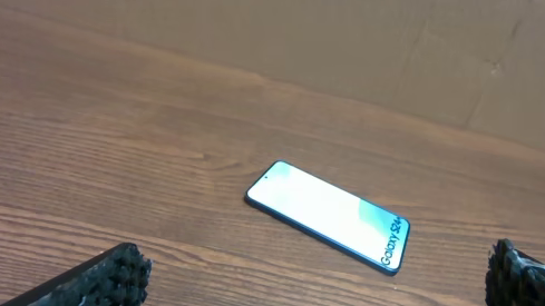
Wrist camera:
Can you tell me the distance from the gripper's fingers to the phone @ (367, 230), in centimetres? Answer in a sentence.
Measured from the fingertips, the phone @ (367, 230) is 26.0 cm away.
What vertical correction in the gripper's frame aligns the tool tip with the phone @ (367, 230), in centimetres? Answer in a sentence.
In the tool frame, the vertical correction needed to align with the phone @ (367, 230) is 16.1 cm down.
